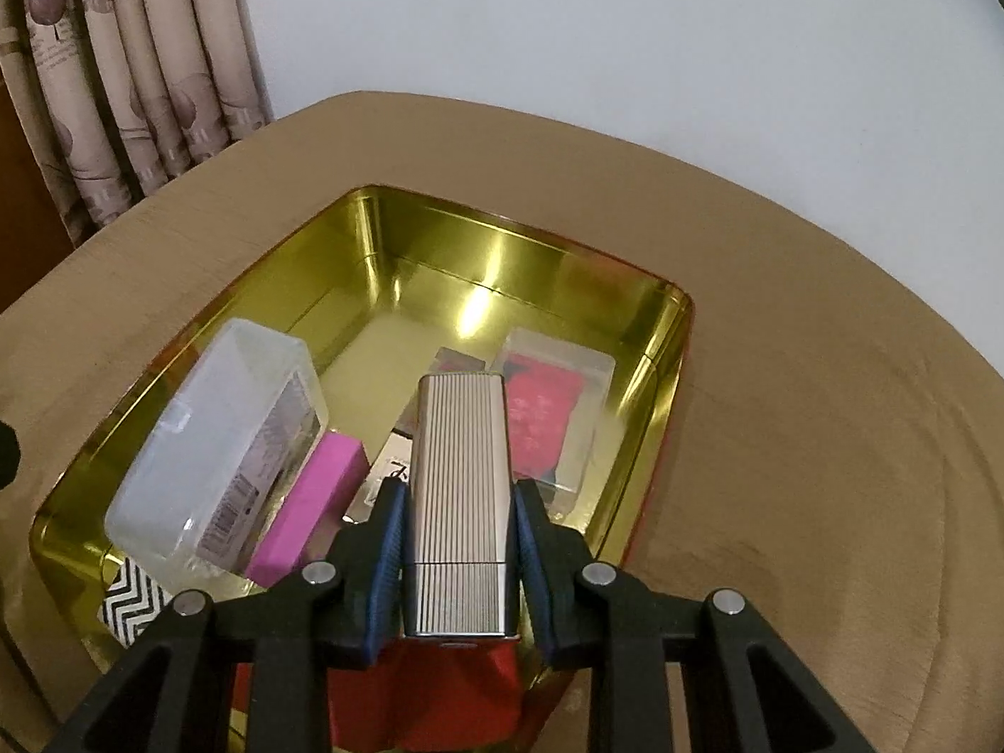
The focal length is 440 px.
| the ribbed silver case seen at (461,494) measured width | 2.5 centimeters. |
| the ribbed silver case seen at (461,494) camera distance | 10.6 centimeters. |
